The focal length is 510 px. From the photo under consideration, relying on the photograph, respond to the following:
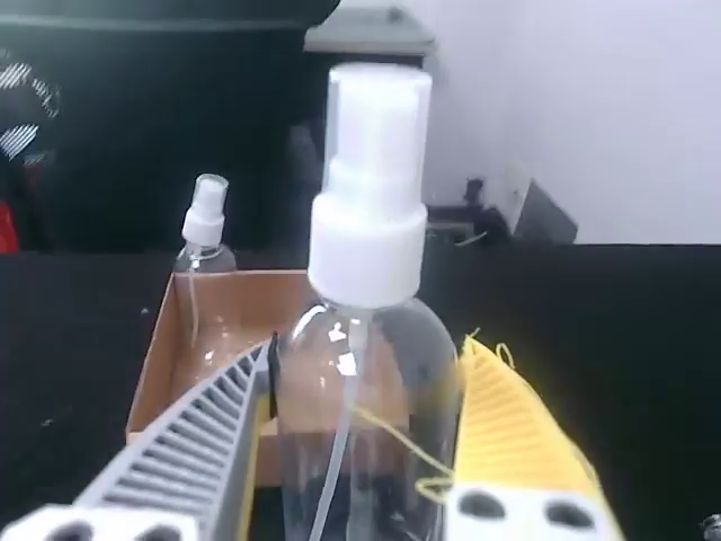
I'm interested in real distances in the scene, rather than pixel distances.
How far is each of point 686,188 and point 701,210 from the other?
5.3 cm

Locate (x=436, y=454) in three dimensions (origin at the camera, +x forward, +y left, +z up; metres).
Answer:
(0.114, -0.020, -0.042)

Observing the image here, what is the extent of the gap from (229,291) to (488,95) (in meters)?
1.598

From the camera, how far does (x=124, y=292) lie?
18.56 inches

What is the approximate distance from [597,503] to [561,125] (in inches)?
57.23

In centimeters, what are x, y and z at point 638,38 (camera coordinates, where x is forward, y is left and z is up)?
(105.1, -59.6, 45.9)

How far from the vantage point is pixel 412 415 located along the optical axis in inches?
4.33

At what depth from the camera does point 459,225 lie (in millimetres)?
1857

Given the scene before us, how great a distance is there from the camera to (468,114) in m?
1.807

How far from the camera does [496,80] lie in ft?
5.682

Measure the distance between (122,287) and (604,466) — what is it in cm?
41.8

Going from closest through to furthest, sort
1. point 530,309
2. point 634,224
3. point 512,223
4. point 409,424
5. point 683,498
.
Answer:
point 409,424 → point 683,498 → point 530,309 → point 634,224 → point 512,223

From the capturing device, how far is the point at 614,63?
113.6cm

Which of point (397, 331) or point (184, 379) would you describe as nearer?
point (397, 331)

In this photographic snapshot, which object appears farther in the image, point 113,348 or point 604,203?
point 604,203

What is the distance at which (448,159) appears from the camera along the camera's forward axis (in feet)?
6.241

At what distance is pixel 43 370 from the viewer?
389 mm

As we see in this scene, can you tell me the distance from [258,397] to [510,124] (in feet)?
5.590

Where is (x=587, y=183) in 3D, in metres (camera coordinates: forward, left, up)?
(1.257, -0.587, 0.196)

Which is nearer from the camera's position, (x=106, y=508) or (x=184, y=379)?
(x=106, y=508)

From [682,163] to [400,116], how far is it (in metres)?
1.091

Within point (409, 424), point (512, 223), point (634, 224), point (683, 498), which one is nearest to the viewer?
point (409, 424)

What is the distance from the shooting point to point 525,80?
5.056 feet
